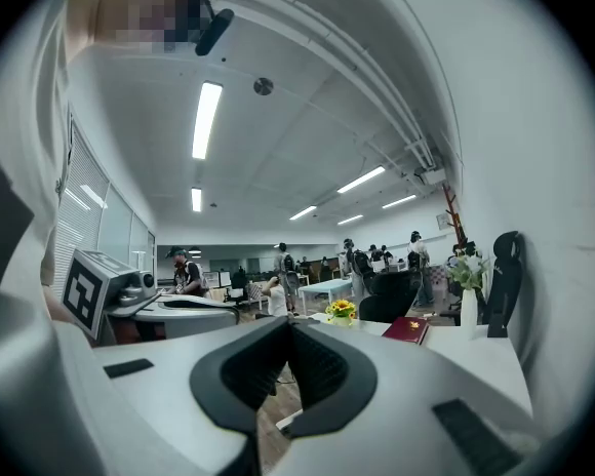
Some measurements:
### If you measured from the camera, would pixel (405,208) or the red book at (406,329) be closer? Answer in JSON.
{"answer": "red book at (406,329)"}

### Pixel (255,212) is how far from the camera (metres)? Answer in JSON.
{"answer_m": 5.13}

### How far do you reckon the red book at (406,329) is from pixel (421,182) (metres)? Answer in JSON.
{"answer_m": 5.16}

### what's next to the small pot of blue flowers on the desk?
the potted flowers are yellow, not blue

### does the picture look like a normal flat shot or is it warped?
warped, like a fisheye lens

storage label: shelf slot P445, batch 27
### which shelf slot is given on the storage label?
the label gives shelf slot P445.

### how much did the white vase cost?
i can't tell the price of the vase from a photo.

